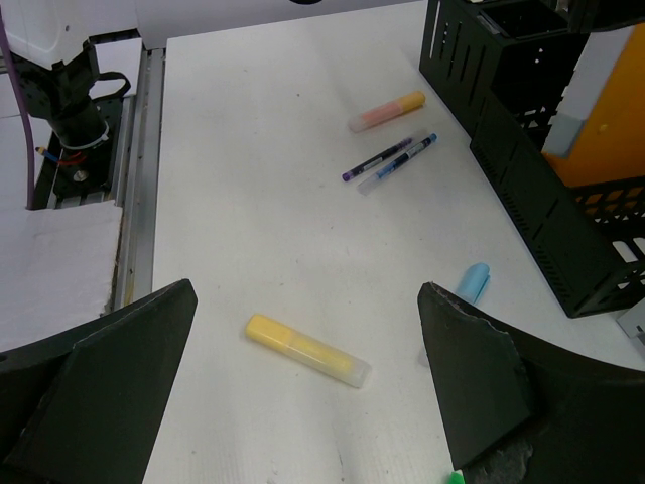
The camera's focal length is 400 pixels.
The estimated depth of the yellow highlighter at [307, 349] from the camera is 351 millimeters.
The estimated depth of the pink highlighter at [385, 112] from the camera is 546 millimeters.
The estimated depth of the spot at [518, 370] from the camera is 76 millimeters.
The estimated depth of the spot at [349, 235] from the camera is 440 millimeters.
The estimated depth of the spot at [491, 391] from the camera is 89 millimeters.
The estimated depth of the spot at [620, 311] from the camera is 370 millimeters.
